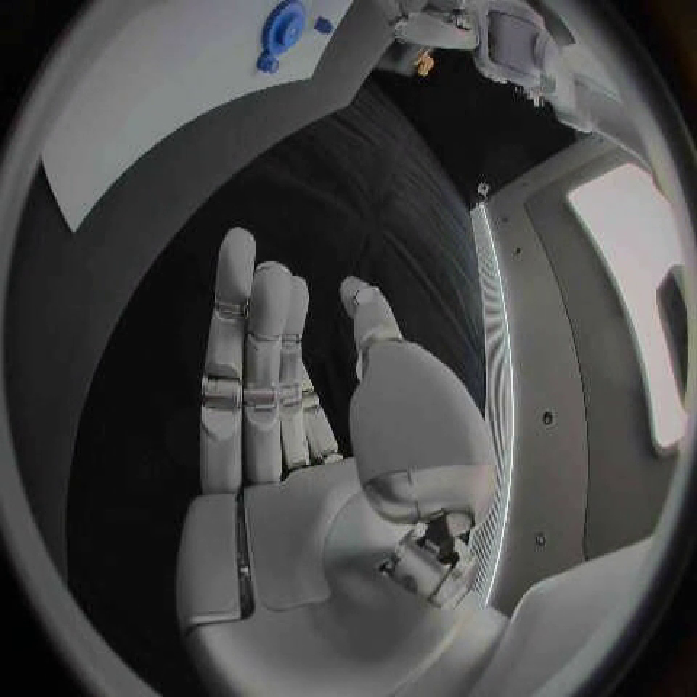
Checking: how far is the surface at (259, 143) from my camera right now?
about 26.0 centimetres

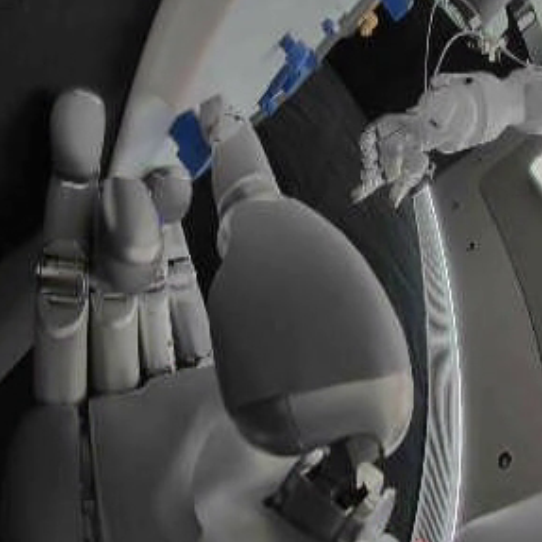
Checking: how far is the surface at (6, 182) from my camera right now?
about 4.2 centimetres

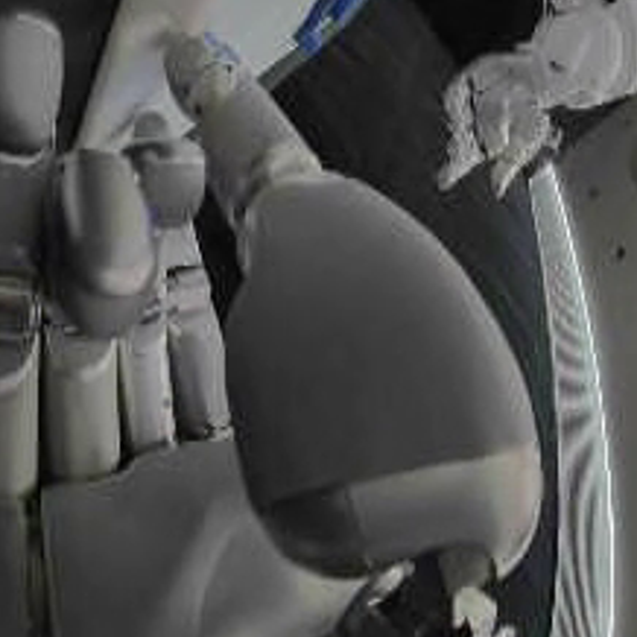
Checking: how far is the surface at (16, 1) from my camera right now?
about 4.3 centimetres

